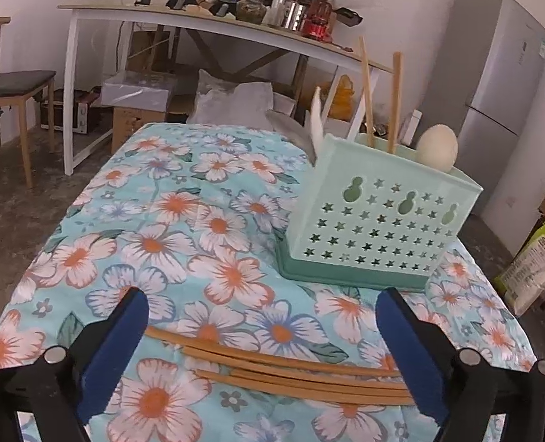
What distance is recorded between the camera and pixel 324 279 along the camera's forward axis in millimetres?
294

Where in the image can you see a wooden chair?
(3, 85)

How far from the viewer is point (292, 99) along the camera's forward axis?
1489 millimetres

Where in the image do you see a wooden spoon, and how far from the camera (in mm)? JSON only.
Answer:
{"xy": [437, 147], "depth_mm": 256}

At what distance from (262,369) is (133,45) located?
1.746 m

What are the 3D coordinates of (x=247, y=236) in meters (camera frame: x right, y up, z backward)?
(-0.024, -0.015, -0.301)

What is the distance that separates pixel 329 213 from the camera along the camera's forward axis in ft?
0.855

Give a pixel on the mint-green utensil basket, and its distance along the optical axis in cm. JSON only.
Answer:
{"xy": [379, 220], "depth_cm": 27.1}

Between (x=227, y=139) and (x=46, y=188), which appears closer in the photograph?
(x=227, y=139)

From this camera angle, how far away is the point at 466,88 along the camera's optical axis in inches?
62.18

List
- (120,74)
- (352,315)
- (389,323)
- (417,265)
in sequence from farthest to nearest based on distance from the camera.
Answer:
(120,74), (417,265), (352,315), (389,323)

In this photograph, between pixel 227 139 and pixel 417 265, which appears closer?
pixel 417 265

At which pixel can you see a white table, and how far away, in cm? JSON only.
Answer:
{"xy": [208, 22], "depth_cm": 81.3}

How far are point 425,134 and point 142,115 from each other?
3.715 ft

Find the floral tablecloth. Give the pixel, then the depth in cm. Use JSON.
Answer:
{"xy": [178, 235], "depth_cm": 26.7}

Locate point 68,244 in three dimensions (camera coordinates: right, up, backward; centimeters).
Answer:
(-17.9, -2.2, -22.9)

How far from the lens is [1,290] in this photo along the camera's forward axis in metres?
0.598

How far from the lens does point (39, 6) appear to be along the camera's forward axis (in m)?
0.953

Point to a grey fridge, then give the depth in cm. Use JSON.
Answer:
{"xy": [499, 75], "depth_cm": 141.8}

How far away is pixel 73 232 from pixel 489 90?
85.67 inches

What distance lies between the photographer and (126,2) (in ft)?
5.424

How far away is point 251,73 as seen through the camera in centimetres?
184.7

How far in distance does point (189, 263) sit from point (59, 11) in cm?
189.6
